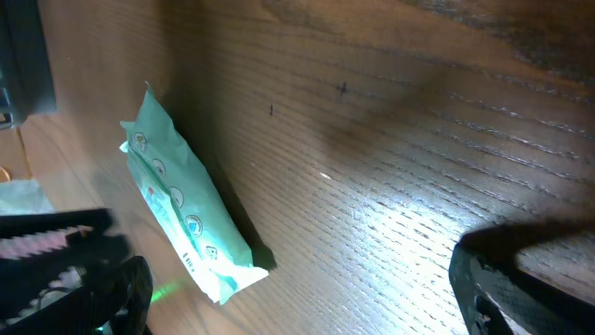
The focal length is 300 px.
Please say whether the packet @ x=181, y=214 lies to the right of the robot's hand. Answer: no
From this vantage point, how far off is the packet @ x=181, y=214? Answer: around 6.5 in
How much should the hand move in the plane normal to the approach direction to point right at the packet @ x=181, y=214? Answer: left 2.5 in, then down 0.9 in
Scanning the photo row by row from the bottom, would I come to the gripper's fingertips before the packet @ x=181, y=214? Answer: yes
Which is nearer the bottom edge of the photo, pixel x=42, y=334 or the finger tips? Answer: pixel x=42, y=334
